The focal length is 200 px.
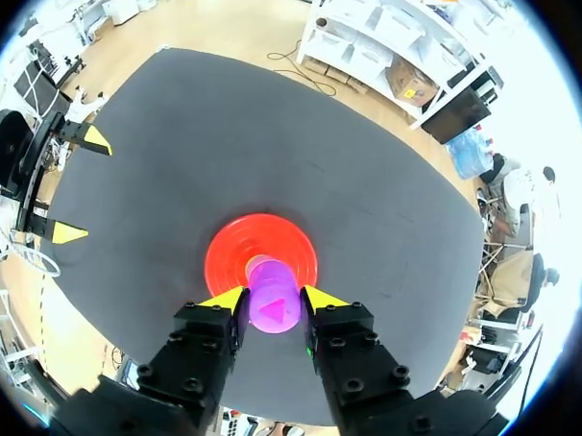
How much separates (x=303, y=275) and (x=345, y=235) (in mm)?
102

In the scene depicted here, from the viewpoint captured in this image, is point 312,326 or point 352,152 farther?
point 352,152

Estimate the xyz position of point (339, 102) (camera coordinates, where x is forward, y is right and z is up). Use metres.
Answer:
(0.389, 0.110, 0.256)

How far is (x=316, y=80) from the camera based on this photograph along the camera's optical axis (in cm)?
126.7

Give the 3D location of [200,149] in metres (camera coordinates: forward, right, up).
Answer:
(0.316, -0.157, 0.120)

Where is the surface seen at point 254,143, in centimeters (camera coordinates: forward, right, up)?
(33.6, -6.2, 13.0)

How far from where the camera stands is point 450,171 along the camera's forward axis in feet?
4.435

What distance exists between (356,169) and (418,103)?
1396 mm

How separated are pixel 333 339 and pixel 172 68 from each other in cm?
57.7

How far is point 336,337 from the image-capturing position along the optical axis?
0.072 meters

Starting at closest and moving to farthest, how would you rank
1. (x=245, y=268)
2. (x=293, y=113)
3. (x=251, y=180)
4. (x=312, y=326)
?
(x=312, y=326), (x=245, y=268), (x=251, y=180), (x=293, y=113)

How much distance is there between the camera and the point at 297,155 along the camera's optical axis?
1.137 feet

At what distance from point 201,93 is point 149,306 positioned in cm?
42.0

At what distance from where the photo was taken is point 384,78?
118.6 centimetres

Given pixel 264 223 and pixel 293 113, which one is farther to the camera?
pixel 293 113

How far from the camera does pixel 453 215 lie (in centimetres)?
40.9

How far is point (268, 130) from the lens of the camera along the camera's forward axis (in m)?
0.345

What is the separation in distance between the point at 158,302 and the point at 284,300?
281mm

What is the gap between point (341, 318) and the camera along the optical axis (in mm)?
79

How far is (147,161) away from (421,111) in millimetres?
1746

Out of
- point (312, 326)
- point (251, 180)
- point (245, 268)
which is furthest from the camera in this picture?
point (251, 180)

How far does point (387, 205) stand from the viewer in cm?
36.6

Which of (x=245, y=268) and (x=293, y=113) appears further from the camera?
(x=293, y=113)
